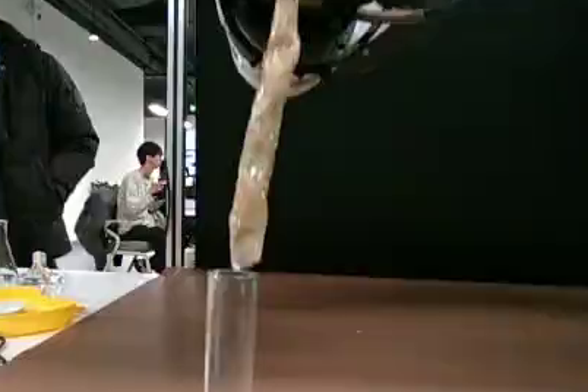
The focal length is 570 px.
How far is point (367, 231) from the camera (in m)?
1.362
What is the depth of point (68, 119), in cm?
142.4
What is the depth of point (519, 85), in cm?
126.3
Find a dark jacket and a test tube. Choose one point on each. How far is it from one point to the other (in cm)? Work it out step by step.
Dark jacket: at (44, 148), depth ≈ 138.7 cm
Test tube: at (230, 291), depth ≈ 20.9 cm
Difference across the image ≈ 59.5 cm
Depth difference = 138.7 - 20.9 = 117.8 cm
Straight-line distance = sqrt(difference across the image^2 + depth difference^2) = sqrt(59.5^2 + 117.8^2) = 132.0 cm
